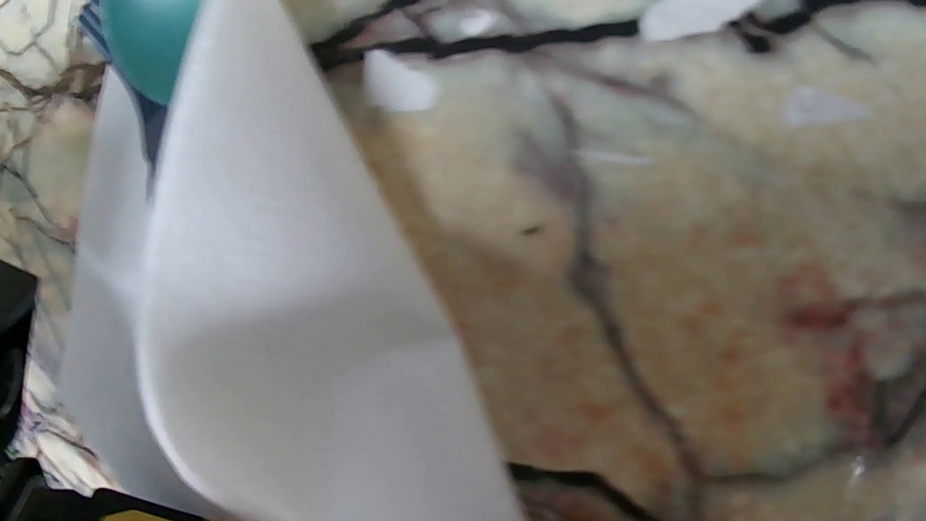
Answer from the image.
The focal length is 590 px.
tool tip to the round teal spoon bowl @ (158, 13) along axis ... 5 cm
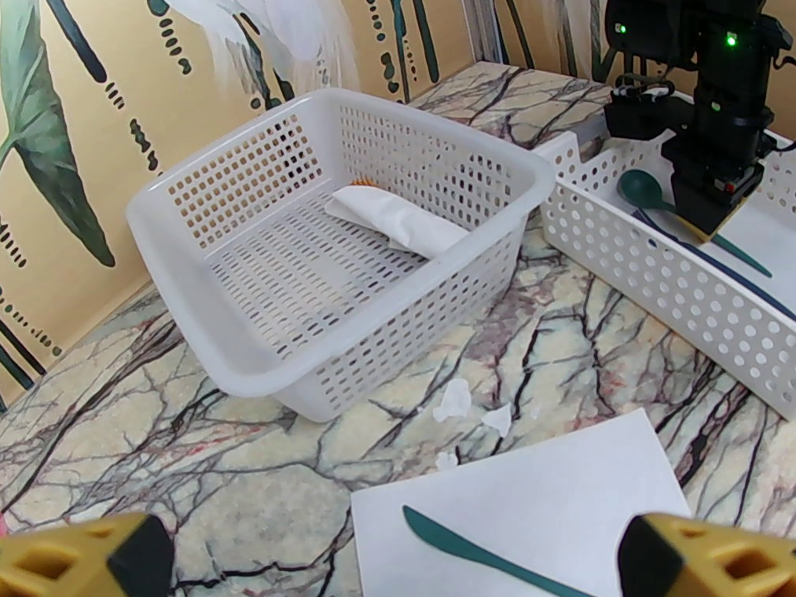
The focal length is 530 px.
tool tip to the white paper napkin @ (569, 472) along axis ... 15 cm
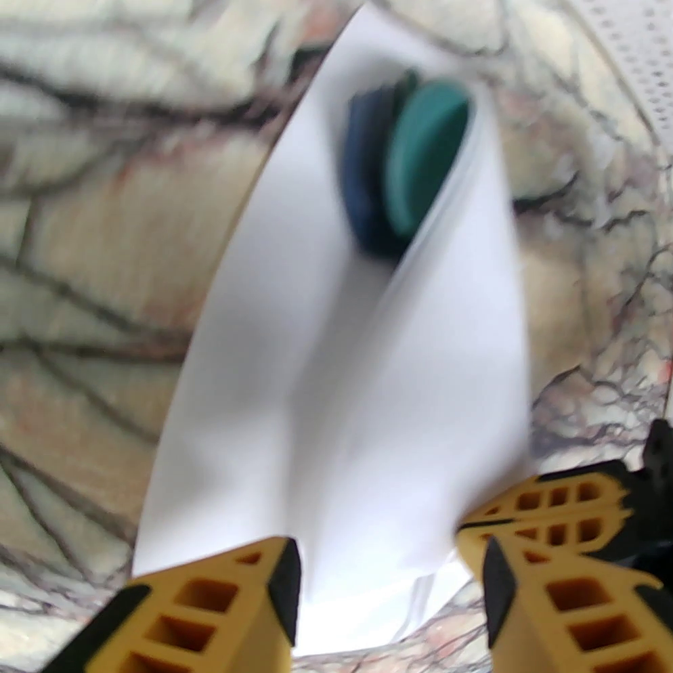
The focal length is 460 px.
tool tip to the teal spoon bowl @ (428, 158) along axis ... 6 cm
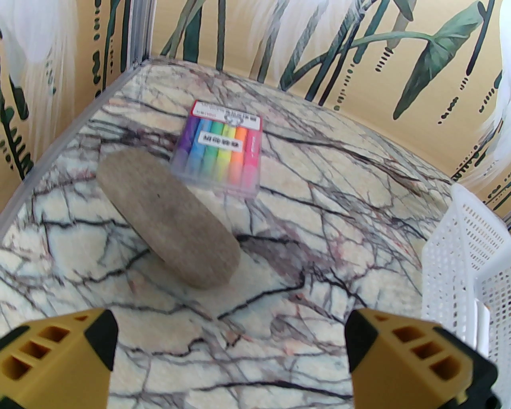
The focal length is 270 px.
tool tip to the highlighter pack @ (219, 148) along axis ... 22 cm
